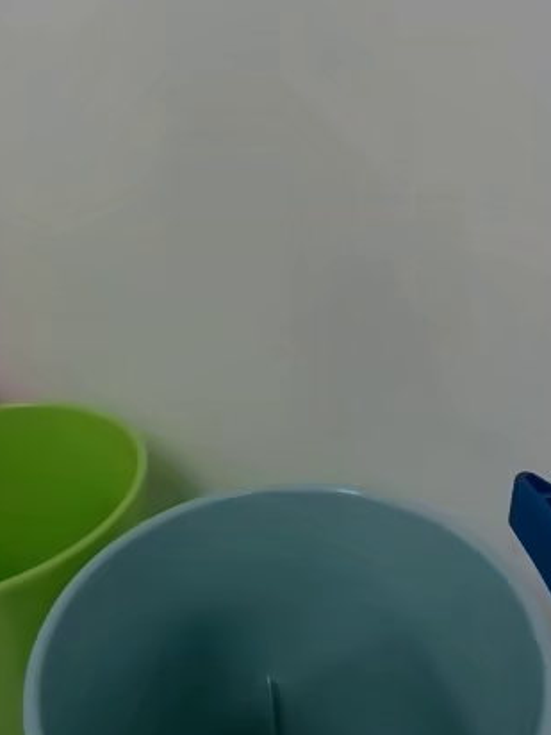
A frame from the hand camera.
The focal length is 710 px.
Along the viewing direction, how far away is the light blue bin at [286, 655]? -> ~32.5 cm
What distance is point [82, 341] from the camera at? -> ~39.3 cm
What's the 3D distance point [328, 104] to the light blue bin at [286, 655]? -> ~23.8 cm
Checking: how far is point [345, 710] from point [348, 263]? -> ~20.1 cm
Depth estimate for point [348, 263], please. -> ~28.2 cm
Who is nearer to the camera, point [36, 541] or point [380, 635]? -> point [380, 635]
